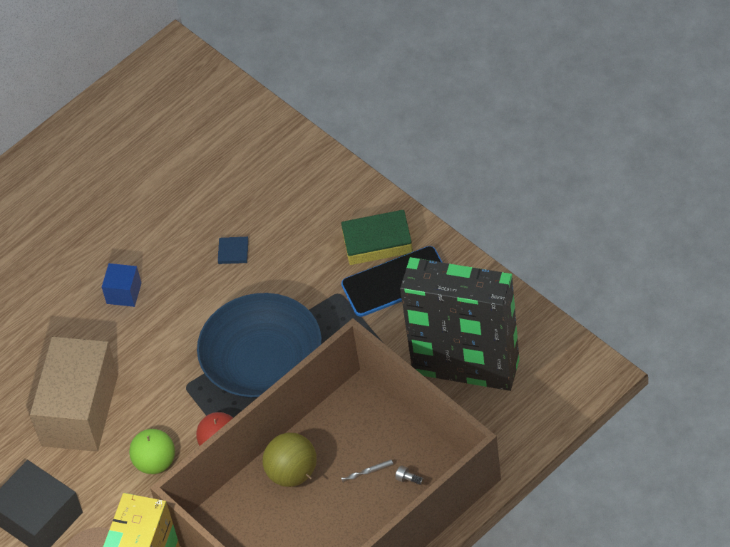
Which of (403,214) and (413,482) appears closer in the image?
(413,482)

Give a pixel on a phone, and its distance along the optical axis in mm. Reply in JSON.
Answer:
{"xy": [381, 283], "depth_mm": 4153}

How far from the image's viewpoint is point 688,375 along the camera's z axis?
193.89 inches

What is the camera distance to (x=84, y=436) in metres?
4.002

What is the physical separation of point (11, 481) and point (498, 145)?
1637mm

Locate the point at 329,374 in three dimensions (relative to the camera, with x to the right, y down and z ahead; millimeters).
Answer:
(-53, 151, 4012)

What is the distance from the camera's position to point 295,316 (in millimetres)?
4110

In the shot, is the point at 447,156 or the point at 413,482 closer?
the point at 413,482

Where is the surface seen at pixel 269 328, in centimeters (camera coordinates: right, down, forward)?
(-14.6, 8.5, 412.5)

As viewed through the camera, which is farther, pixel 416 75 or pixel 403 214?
pixel 416 75

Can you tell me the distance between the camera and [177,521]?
12.622 feet

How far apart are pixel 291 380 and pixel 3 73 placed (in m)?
0.742

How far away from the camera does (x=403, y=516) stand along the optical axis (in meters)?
3.780

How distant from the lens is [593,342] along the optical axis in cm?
406.4

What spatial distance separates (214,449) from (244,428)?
59mm

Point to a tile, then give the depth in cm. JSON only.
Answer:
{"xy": [233, 250], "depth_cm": 421.9}

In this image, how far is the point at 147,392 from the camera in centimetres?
408.8

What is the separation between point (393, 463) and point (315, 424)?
141 mm

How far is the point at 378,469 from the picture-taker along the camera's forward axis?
3.959 meters
